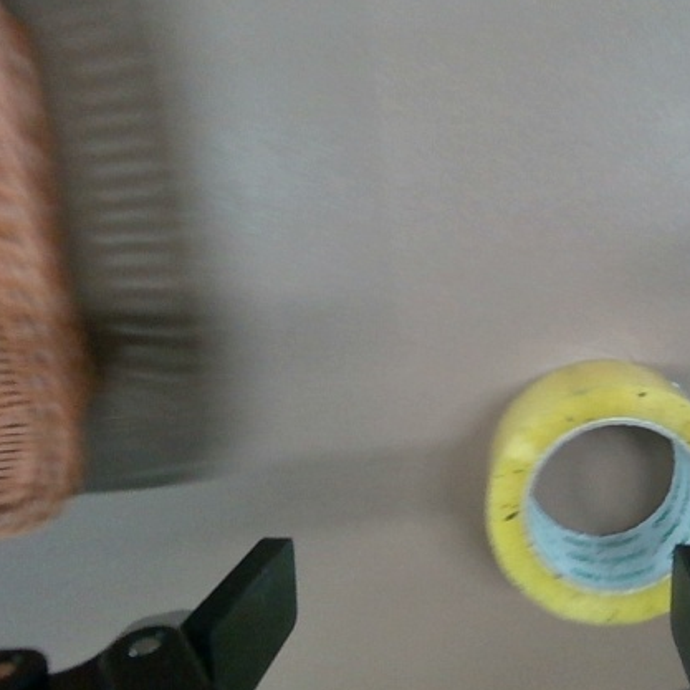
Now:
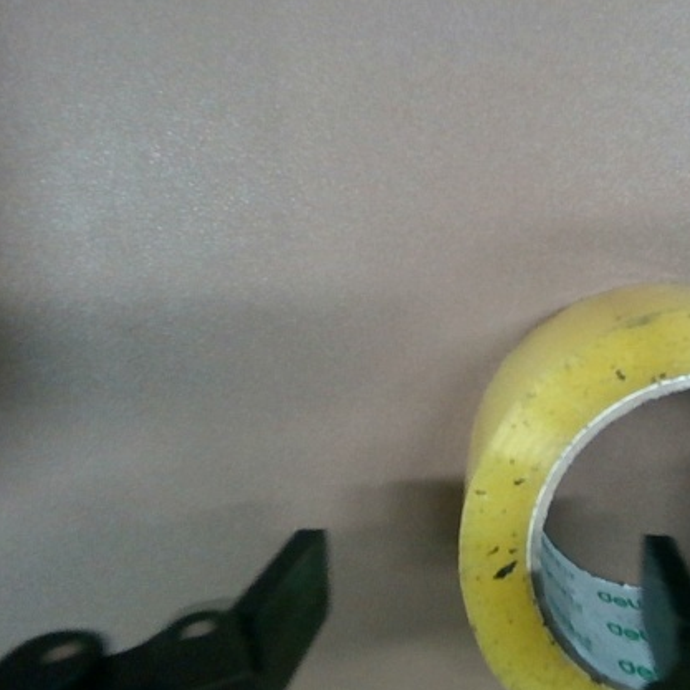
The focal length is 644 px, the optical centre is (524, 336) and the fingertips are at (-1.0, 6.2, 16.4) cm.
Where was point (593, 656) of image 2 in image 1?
[557, 564]
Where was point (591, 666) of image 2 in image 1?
[556, 568]
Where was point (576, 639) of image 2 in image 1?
[548, 554]
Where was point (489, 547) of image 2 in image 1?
[502, 504]
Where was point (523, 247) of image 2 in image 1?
[523, 338]
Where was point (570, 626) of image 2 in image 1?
[545, 547]
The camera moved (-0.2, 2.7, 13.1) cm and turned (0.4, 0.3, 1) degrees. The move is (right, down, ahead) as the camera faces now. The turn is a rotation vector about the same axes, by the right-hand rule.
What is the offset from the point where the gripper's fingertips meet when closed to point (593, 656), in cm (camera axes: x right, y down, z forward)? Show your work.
Match in image 1: (557, 564)
Lens distortion: small
Corrected for the turn = (557, 564) rotated by (-0.4, -0.3, -1) degrees = (558, 568)
Shift in y = 568 - 656 = -88 px
Pixels from centre = 568 - 336 = 232 px
Depth = (focal length * move down - pixels from centre * move ahead) / shift = (644 * 2.7 - 232 * 13.1) / (-88) = (1738.8 - 3039.2) / (-88) = -1300.4 / (-88) = 14.8 cm
Right of the camera = (x - centre x) * depth / focal length = (593 - 524) * 14.8 / 644 = 1.6 cm
Down from the camera = (y - centre y) * depth / focal length = (656 - 336) * 14.8 / 644 = 7.4 cm
From the fingertips = (right, down, depth) - fingertips = (1.6, 7.4, 14.8) - (-1.0, 6.2, 16.4) = (2.6, 1.2, -1.6) cm
If I closed now, would that point be between the fingertips? maybe
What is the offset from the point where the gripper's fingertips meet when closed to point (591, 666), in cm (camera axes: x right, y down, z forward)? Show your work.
Match in image 1: (556, 568)
Lens distortion: small
Corrected for the turn = (556, 568) rotated by (-0.4, -0.3, -1) degrees = (557, 572)
Shift in y = 572 - 666 = -94 px
Pixels from centre = 572 - 336 = 236 px
Depth = (focal length * move down - pixels from centre * move ahead) / shift = (644 * 2.7 - 236 * 13.1) / (-94) = (1738.8 - 3091.6) / (-94) = -1352.8 / (-94) = 14.4 cm
Right of the camera = (x - centre x) * depth / focal length = (591 - 524) * 14.4 / 644 = 1.5 cm
Down from the camera = (y - centre y) * depth / focal length = (666 - 336) * 14.4 / 644 = 7.4 cm
From the fingertips = (right, down, depth) - fingertips = (1.5, 7.4, 14.4) - (-1.0, 6.2, 16.4) = (2.5, 1.2, -2.0) cm
If I closed now, would that point be between the fingertips? maybe
